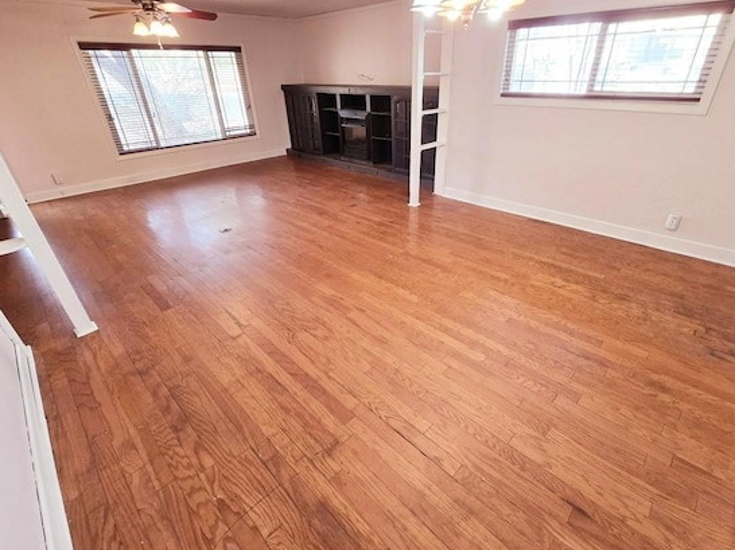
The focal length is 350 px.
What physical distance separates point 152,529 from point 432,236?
2.85 meters

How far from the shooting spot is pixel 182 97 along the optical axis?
5.65 m

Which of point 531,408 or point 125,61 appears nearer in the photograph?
point 531,408

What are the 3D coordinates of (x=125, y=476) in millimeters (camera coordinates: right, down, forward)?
(-971, 817, 1527)

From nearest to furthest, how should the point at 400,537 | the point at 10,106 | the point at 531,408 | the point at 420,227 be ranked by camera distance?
the point at 400,537, the point at 531,408, the point at 420,227, the point at 10,106

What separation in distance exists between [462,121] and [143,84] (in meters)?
4.67

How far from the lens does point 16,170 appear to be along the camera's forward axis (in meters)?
4.62

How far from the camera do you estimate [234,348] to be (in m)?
2.15

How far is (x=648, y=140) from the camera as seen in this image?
2733mm

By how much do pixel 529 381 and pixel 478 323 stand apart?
1.69 feet

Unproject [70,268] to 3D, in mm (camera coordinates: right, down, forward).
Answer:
(-2521, -67, 3185)

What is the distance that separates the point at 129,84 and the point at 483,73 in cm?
492

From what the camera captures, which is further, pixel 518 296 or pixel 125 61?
pixel 125 61

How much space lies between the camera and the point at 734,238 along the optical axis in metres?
2.58

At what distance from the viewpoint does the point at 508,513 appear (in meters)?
1.29

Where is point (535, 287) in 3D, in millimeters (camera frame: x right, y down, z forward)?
(1288, 89, 2573)

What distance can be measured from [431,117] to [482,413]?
3.82 m

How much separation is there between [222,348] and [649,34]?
3.86m

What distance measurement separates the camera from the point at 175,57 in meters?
5.41

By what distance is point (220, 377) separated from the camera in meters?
1.96

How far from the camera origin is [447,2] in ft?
5.43

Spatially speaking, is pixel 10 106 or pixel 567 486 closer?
pixel 567 486

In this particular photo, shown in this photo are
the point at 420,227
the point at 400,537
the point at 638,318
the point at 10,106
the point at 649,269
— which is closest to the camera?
the point at 400,537
